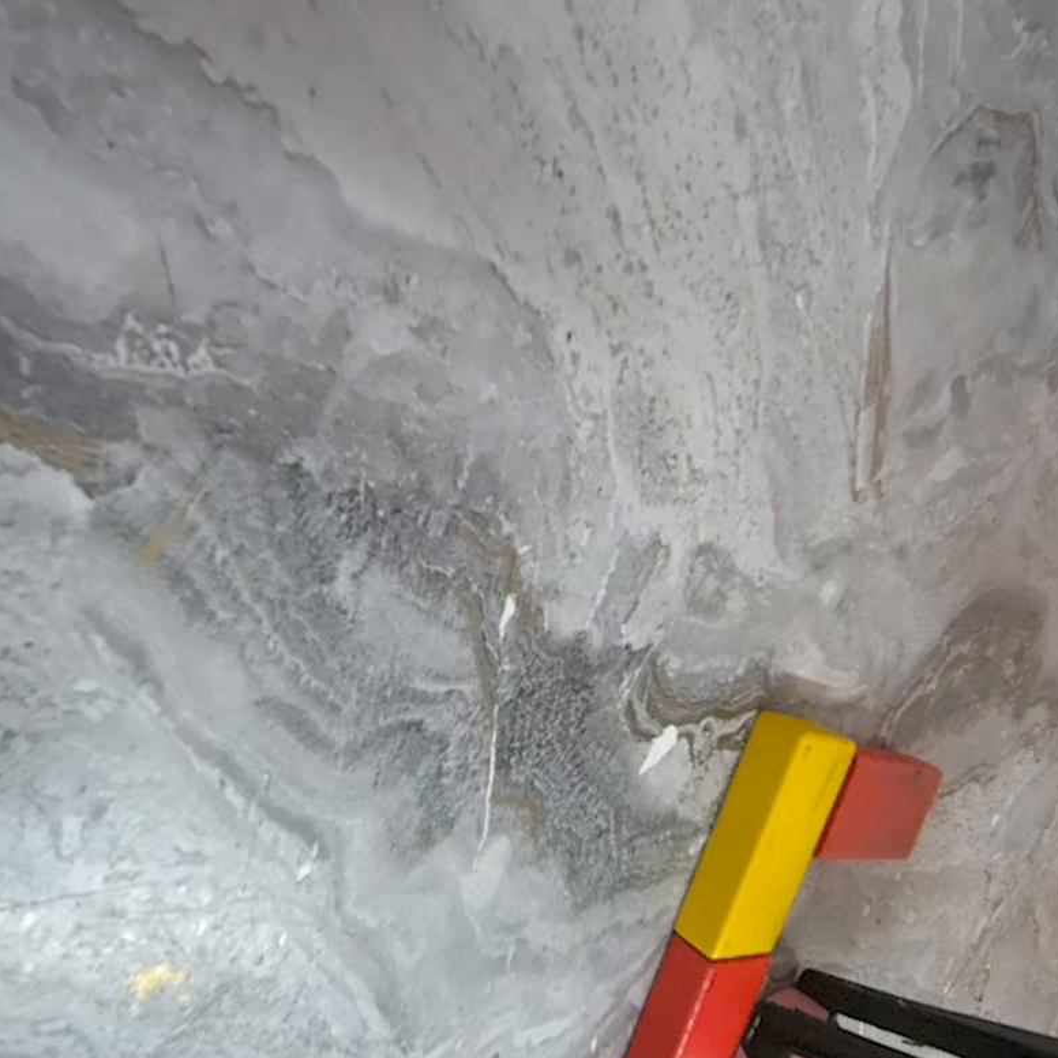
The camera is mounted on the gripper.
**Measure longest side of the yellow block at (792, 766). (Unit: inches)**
Best guess, 2.3 inches.

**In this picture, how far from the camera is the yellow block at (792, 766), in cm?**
Approximately 22.2 centimeters.

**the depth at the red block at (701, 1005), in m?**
0.232 meters from the camera.

